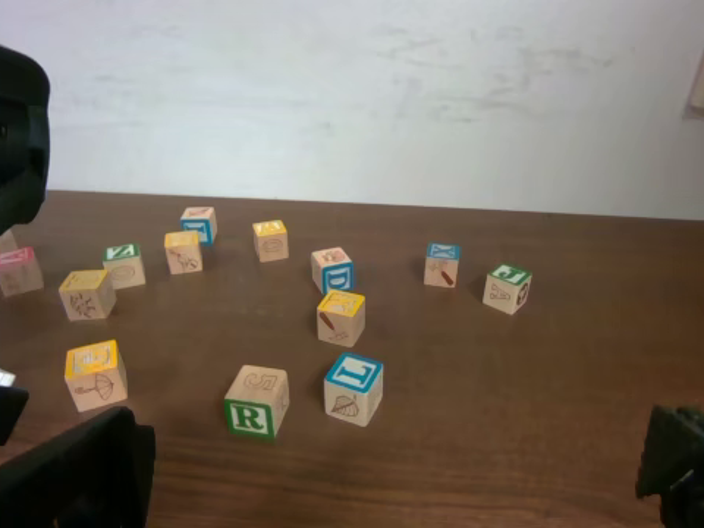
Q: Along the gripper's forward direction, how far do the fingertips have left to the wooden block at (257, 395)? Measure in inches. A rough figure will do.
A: 6 in
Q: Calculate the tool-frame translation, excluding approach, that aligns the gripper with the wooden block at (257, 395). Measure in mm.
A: left 71 mm, down 122 mm
